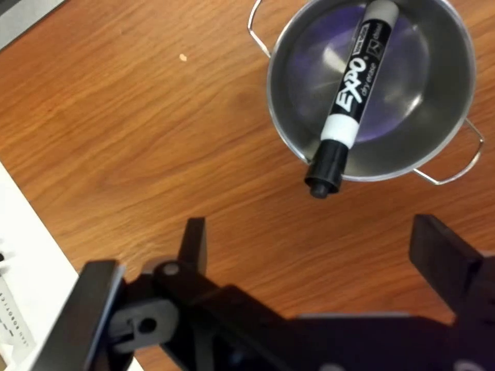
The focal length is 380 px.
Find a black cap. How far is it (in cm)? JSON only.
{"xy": [323, 178], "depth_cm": 18.3}
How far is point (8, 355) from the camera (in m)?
1.420
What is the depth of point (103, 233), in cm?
33.3
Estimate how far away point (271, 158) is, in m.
0.280
